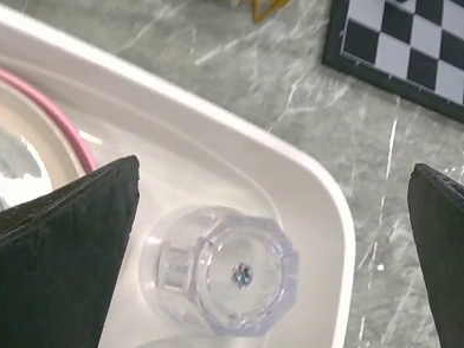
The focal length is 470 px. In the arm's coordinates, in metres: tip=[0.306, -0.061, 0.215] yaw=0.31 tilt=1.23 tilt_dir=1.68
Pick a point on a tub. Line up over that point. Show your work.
Tub: at (328, 221)
Where the gripper would land: (145, 214)
Error right in the picture ≈ 0.104 m
Error up in the picture ≈ -0.004 m
Picture right, in the arm's axes = (cos(yaw), sin(yaw)) = (cos(0.31), sin(0.31)) = (0.952, 0.305)
Picture up, in the arm's axes = (-sin(yaw), cos(yaw)) = (-0.305, 0.952)
Move = error right × picture right + error up × picture up = 0.104 × (0.952, 0.305) + (-0.004) × (-0.305, 0.952) = (0.100, 0.028) m
Goal = tip + move = (0.306, -0.061) + (0.100, 0.028) = (0.406, -0.033) m
Distance to move = √(0.100² + 0.028²) = 0.104 m
Already lined up (within 0.02 m)? 0.104 ≥ 0.02, so no
